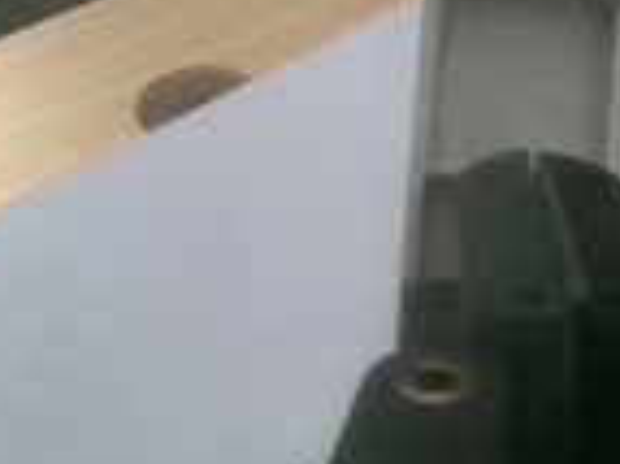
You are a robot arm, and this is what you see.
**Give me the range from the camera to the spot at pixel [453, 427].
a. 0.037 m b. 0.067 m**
b

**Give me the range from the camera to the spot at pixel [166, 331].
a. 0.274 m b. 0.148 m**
a

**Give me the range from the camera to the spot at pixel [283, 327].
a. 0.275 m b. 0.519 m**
a

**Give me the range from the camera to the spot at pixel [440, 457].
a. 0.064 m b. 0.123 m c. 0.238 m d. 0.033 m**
a

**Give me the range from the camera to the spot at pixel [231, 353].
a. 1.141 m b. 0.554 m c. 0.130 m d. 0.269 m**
d

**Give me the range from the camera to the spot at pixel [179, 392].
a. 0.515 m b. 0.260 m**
b

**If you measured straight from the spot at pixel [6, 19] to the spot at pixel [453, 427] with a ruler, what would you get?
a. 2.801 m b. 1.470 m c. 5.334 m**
b

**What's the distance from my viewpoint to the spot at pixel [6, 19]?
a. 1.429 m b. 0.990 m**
a

